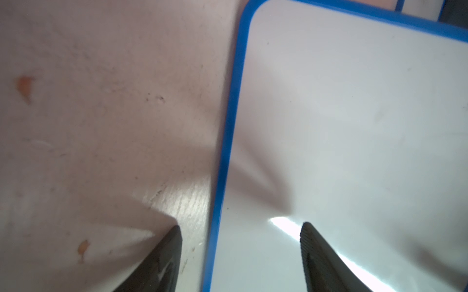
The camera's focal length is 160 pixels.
What side-to-side motion aligns the claw with the whiteboard @ (345, 153)?
Answer:
64 mm to the right.
How far into the scene is the whiteboard @ (345, 153), counting from the camera?
Answer:
95 mm.
In the eye-in-hand camera, how far vertically is the whiteboard @ (345, 153) from the gripper's approach line?
Answer:
40 mm up.
